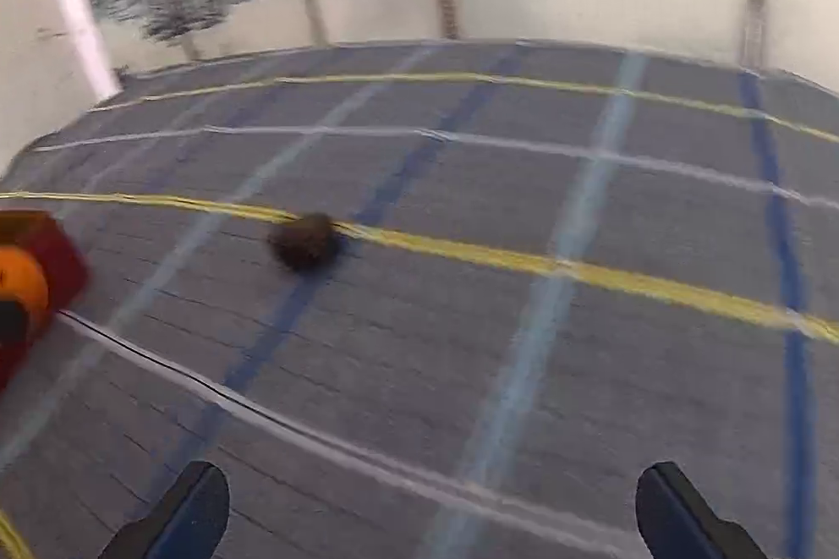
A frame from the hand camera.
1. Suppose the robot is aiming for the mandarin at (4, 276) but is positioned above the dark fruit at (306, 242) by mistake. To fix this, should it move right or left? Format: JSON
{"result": "left"}
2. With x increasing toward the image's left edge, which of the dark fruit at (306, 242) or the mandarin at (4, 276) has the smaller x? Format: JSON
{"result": "the dark fruit"}
